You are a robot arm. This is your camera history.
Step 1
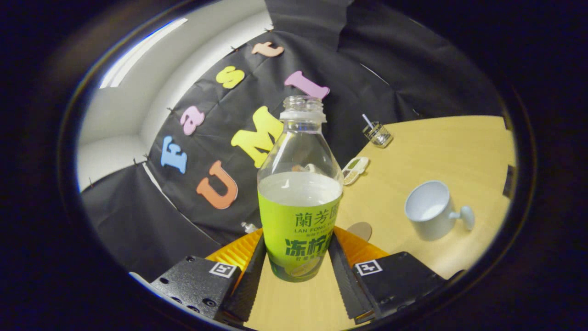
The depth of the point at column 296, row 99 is 9 cm.
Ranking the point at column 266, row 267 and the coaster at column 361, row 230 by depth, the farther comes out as the point at column 266, row 267.
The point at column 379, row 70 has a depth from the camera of 64 cm.
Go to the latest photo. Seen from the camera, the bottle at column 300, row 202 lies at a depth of 8 cm.
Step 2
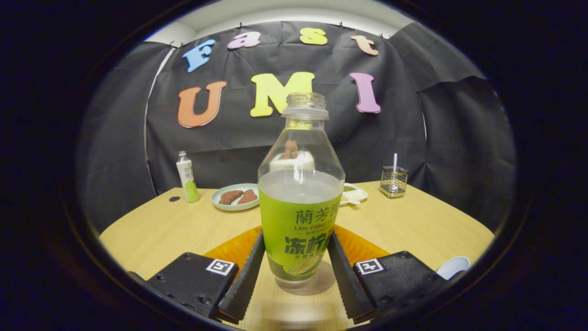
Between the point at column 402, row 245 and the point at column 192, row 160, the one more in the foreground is the point at column 402, row 245.
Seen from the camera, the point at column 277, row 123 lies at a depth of 65 cm.
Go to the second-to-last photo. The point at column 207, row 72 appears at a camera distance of 75 cm.
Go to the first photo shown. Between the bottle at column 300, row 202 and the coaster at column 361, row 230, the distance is 30 cm.
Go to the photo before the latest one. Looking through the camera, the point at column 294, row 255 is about 9 cm away.
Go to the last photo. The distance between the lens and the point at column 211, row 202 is 45 cm.
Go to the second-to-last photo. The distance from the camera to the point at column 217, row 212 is 86 cm.
